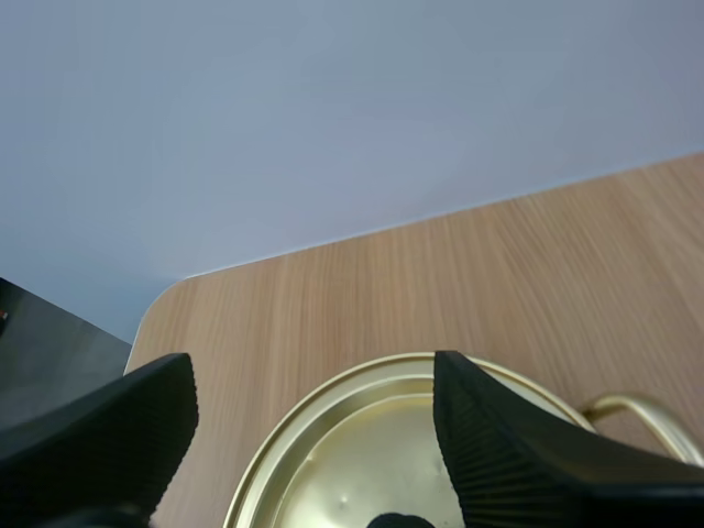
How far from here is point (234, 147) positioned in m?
0.285

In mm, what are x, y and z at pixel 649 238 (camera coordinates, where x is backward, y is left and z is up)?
(-272, -186, 16)

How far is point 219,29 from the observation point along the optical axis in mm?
222

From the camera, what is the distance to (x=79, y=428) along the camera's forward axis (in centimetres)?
7.4

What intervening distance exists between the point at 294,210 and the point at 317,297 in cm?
7.1

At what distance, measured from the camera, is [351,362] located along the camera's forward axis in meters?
0.294

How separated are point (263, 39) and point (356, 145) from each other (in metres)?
0.088

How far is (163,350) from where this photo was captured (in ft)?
1.195

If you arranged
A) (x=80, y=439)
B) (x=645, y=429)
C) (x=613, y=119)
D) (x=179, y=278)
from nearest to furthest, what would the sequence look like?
1. (x=80, y=439)
2. (x=645, y=429)
3. (x=613, y=119)
4. (x=179, y=278)

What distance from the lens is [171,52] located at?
231 millimetres

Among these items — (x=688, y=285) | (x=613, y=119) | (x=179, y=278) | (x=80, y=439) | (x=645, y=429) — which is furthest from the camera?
(x=179, y=278)

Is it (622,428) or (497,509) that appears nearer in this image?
(497,509)

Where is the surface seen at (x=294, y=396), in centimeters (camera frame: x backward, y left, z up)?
(-29.3, 4.5, -9.2)

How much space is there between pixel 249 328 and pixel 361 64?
8.42 inches

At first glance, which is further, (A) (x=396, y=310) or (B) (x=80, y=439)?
(A) (x=396, y=310)

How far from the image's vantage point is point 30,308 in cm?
165.9

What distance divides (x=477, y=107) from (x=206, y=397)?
279 mm

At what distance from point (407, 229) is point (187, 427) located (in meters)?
0.258

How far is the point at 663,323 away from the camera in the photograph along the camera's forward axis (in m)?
0.240

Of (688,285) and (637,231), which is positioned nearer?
(688,285)

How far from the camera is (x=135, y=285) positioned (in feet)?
1.367

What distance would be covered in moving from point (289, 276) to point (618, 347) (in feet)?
0.790

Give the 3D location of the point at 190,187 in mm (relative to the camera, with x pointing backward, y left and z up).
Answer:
(-313, 124, 55)
